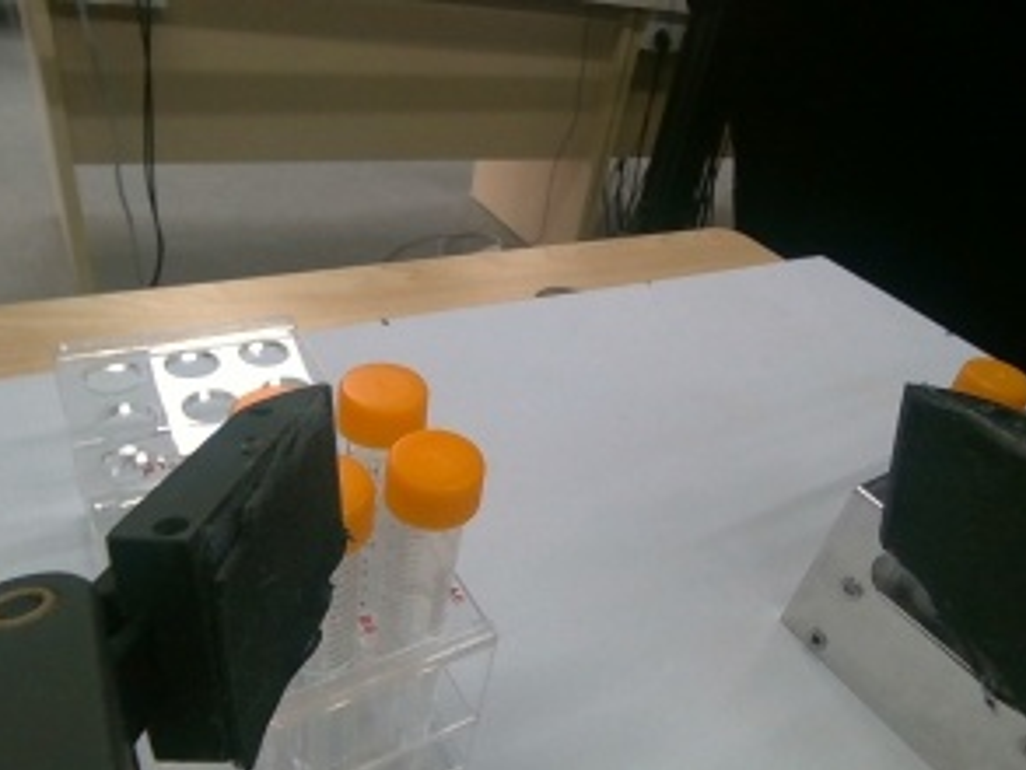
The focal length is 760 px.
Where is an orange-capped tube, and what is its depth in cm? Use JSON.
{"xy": [992, 379], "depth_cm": 22.6}
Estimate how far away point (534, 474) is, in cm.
34.9
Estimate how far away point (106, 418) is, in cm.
22.9
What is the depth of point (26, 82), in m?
2.555
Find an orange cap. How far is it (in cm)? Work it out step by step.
Position in the image: (435, 463)
Endpoints: (435, 432), (435, 530)
Apparent size = 530 - 432 = 98 px
Physical size ≈ 2.1 cm
Depth = focal length · physical size / apparent size = 760 · 2.1 / 98 = 16.3 cm
